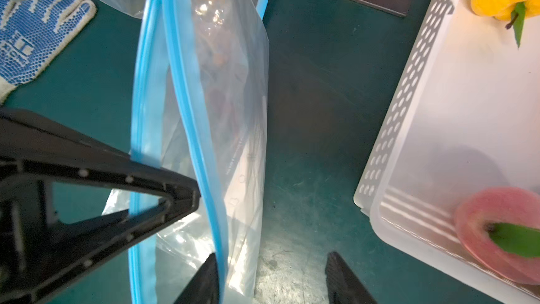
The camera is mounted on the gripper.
Q: lateral offset of the pink peach seen at (x=493, y=208) from the end effector's fingertips. Answer in a sentence. -> Centering the tool tip on the pink peach seen at (x=493, y=208) calls for a sideways translation of 20.6 cm to the right.
how far in front of the tool tip is the pink peach seen at (x=493, y=208), along the approach
Answer in a sentence. -> Looking down the gripper's axis, the fingertips are behind the pink peach seen at (x=493, y=208) by 8.9 cm.
